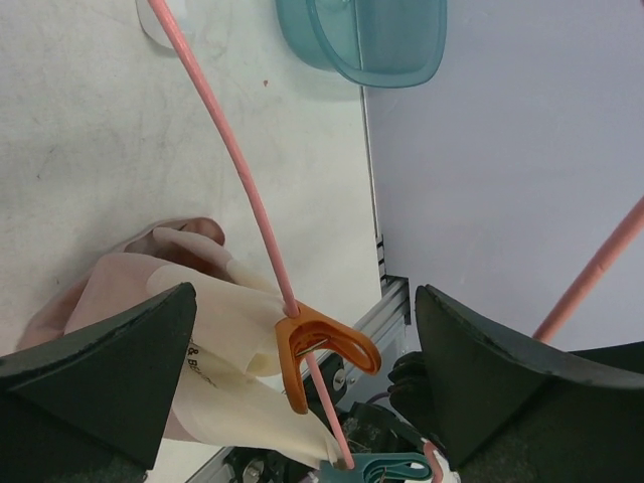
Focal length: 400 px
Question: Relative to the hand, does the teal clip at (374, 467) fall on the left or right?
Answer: right

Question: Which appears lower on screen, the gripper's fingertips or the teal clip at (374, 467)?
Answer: the teal clip at (374, 467)

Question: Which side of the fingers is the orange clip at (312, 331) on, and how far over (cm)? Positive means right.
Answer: +0.2

